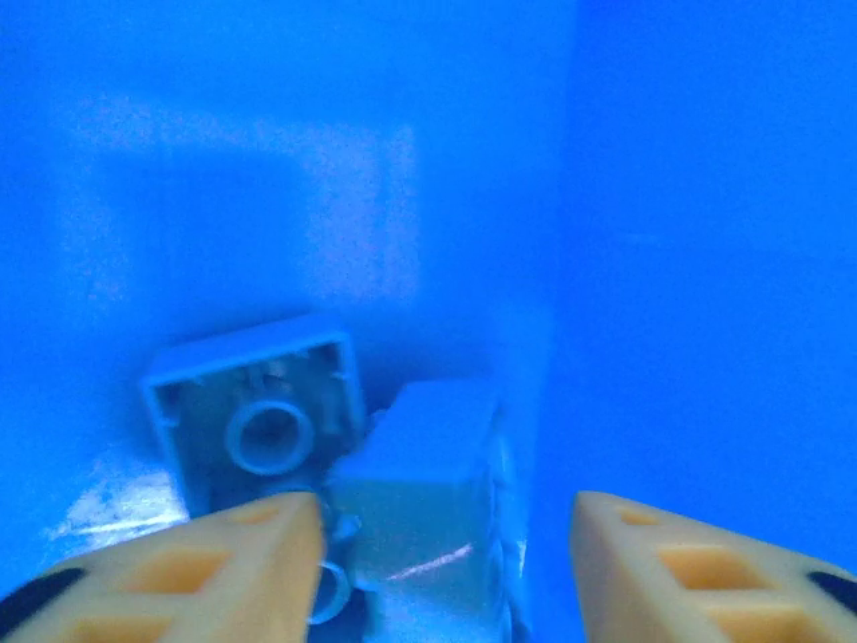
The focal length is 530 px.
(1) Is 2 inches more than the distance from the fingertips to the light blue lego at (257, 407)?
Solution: Yes.
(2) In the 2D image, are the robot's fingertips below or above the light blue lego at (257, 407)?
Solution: Below.
